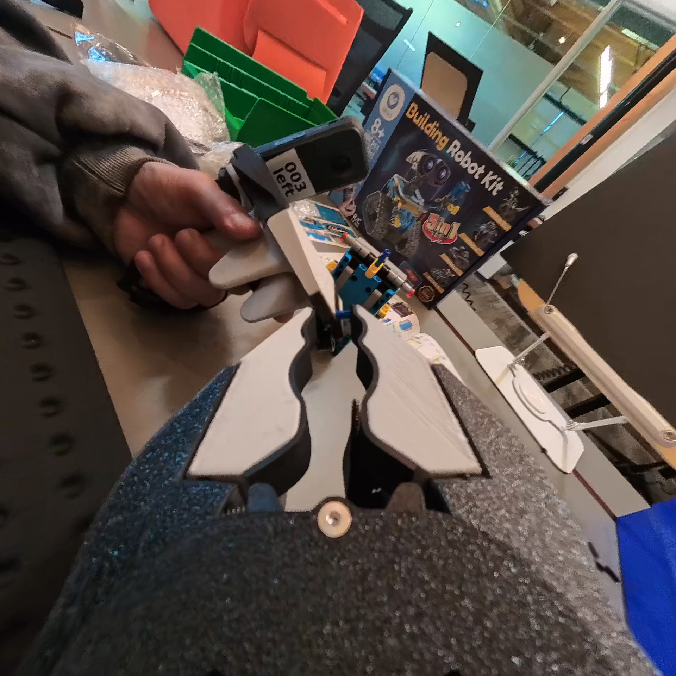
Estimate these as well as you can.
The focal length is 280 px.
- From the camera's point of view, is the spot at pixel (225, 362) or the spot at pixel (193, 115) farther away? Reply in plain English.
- Measured from the camera, the farther of the spot at pixel (193, 115) and the spot at pixel (225, 362) is the spot at pixel (193, 115).
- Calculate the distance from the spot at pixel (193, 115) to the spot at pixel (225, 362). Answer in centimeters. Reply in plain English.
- The actual distance between the spot at pixel (193, 115) and the spot at pixel (225, 362) is close to 39 cm.
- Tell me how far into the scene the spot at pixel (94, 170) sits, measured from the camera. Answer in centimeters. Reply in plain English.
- In camera coordinates, the spot at pixel (94, 170) has a depth of 19 cm.
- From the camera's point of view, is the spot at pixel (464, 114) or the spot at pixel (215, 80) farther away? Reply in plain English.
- As for the spot at pixel (215, 80) and the spot at pixel (464, 114), the farther away is the spot at pixel (464, 114).
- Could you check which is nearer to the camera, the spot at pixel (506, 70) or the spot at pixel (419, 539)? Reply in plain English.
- Looking at the spot at pixel (506, 70) and the spot at pixel (419, 539), what sits nearer the lens is the spot at pixel (419, 539).
